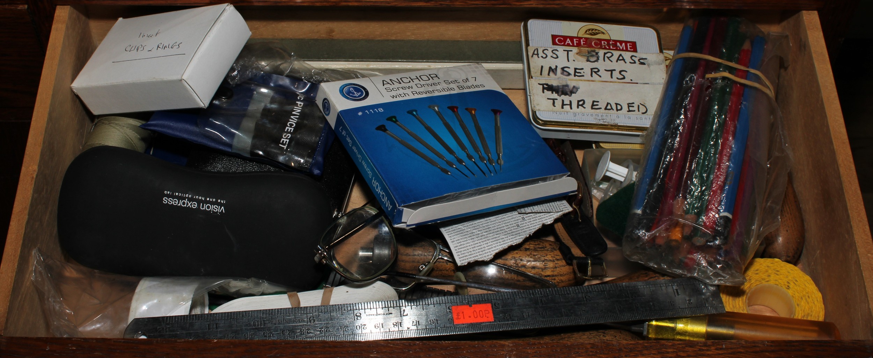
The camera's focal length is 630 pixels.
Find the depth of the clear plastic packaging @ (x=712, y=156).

Depth: 36.4 centimetres.

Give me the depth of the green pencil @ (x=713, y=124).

Maybe 37.3 centimetres.

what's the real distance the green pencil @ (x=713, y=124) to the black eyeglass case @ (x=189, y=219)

It comes to 30.8 centimetres.

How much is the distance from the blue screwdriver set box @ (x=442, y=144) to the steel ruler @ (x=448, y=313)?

10.1 centimetres

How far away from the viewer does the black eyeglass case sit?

Around 35.7 centimetres.

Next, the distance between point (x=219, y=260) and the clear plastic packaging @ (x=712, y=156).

Straight line: 28.9 centimetres.

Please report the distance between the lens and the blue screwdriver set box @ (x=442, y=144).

Somewhere near 38.1 centimetres.

